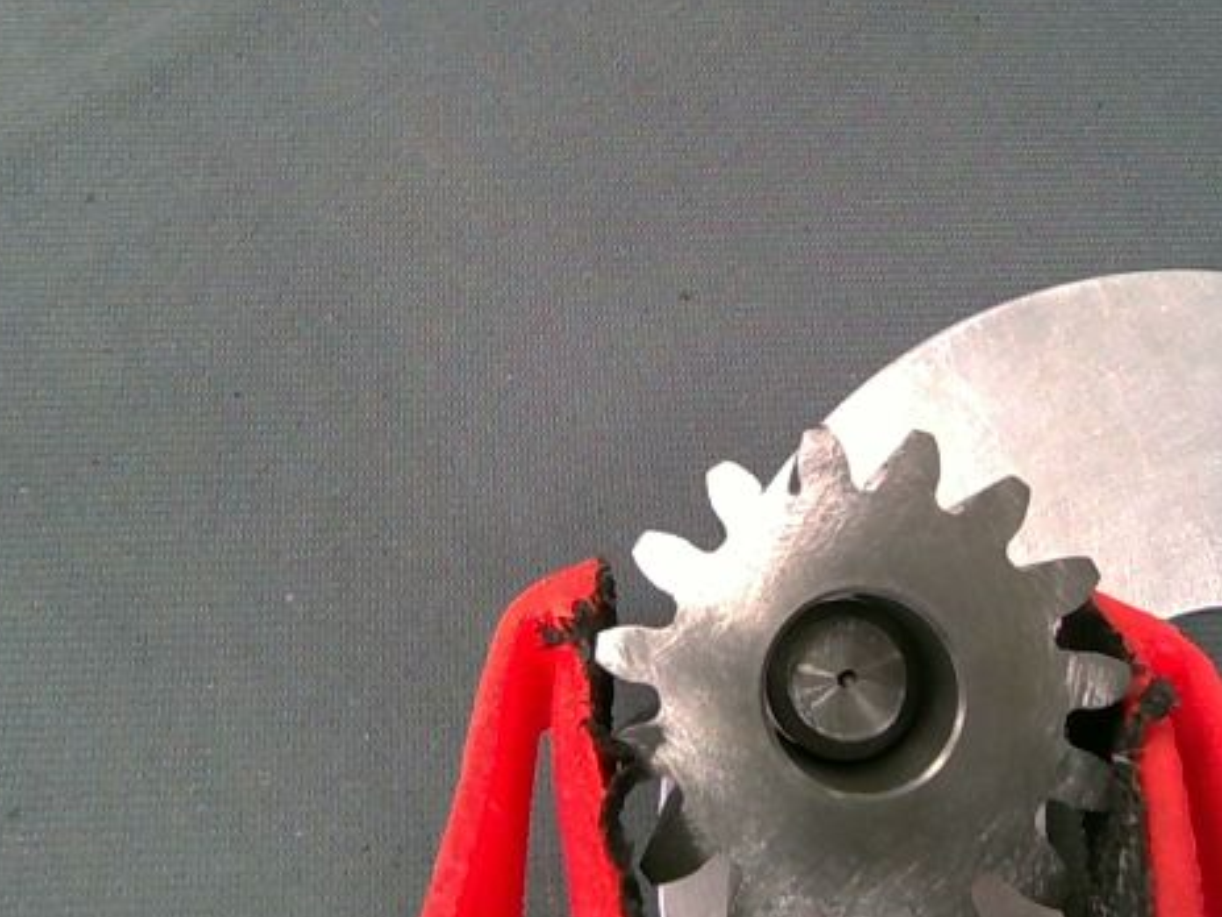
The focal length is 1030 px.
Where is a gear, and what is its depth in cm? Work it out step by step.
Pixel: (867, 689)
Edges: (637, 753), (1096, 656)
Apparent size = √((1096 − 637)² + (753 − 656)²) = 469 px
Actual size ≈ 3.4 cm
Distance from the camera = focal length × actual size / apparent size = 1030 × 3.4 / 469 = 7.5 cm
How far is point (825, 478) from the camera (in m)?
0.078
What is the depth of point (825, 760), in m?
0.075
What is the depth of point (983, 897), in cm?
9.2
